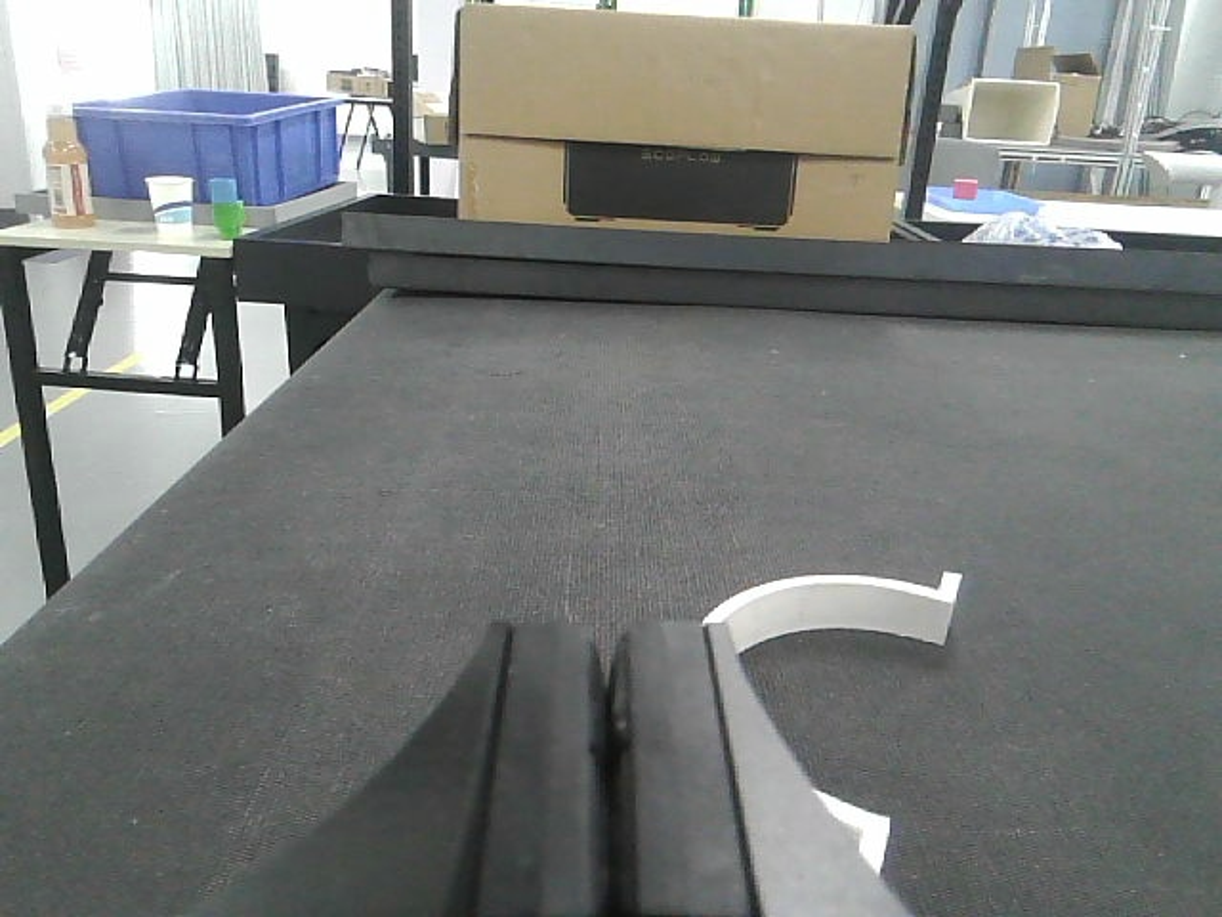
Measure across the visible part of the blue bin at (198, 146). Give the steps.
Real size ≈ 42.8 cm
Opposite edges: (81, 142), (339, 152)
Apparent size = √((339 - 81)² + (152 - 142)²) = 258 px
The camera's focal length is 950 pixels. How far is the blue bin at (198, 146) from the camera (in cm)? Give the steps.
Depth = focal length × real size / apparent size = 950 × 42.8 / 258 = 157.6 cm
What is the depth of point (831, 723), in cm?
36.0
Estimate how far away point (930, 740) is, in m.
0.352
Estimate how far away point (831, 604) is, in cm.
41.3
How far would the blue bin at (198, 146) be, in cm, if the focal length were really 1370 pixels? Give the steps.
Depth = focal length × real size / apparent size = 1370 × 42.8 / 258 = 227.3 cm
